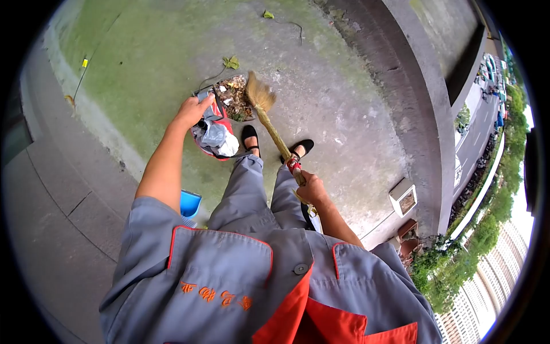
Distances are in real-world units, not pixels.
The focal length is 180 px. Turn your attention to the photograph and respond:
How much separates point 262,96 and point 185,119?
683 millimetres

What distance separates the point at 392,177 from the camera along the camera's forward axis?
1.294 m

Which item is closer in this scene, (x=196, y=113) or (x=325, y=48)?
(x=196, y=113)

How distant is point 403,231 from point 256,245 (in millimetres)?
2498

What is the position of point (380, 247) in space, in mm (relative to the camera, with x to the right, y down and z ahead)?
(212, 145, 267)

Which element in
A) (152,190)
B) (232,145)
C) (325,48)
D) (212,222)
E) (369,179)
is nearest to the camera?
(152,190)

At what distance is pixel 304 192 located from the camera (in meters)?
0.479

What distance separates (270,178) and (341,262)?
3.185ft

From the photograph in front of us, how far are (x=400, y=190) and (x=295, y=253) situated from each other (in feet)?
5.258

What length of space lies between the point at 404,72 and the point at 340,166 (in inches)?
31.66

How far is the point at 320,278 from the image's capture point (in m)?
0.177

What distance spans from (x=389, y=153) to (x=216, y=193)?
139.6cm

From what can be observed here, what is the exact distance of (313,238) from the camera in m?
0.260

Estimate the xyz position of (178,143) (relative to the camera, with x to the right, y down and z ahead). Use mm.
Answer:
(-178, -56, 309)

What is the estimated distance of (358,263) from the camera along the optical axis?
0.625 feet

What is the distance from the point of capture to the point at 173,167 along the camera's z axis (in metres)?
0.280

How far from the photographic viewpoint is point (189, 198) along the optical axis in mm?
1154

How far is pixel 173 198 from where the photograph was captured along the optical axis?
10.13 inches

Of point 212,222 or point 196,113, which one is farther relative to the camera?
point 212,222

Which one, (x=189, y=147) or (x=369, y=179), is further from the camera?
(x=369, y=179)

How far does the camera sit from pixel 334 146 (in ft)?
3.659

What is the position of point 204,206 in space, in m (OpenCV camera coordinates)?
(-0.470, 0.248, 1.188)

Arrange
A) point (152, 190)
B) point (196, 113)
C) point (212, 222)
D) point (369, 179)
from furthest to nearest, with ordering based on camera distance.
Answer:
point (369, 179)
point (212, 222)
point (196, 113)
point (152, 190)
